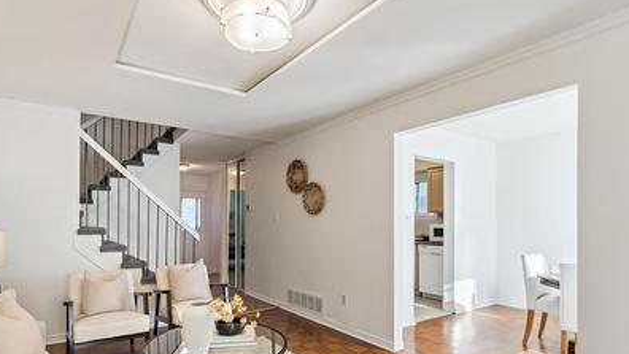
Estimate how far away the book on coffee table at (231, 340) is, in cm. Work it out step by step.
Edges: (211, 341), (256, 336)
Physical size ≈ 28.9 cm
Size in pixels = √((256 − 211)² + (341 − 336)²) = 45 px
Focal length ≈ 350 px
Depth = focal length × physical size / size in pixels = 350 × 28.9 / 45 = 224.8 cm
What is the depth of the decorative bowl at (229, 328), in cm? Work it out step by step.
Edges: (215, 327), (245, 326)
Physical size ≈ 19.7 cm
Size in pixels = √((245 − 215)² + (327 − 326)²) = 30 px
Depth = focal length × physical size / size in pixels = 350 × 19.7 / 30 = 229.8 cm
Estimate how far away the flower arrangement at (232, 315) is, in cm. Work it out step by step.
Edges: (214, 322), (259, 311)
Physical size ≈ 30.4 cm
Size in pixels = √((259 − 214)² + (322 − 311)²) = 46 px
Depth = focal length × physical size / size in pixels = 350 × 30.4 / 46 = 231.3 cm
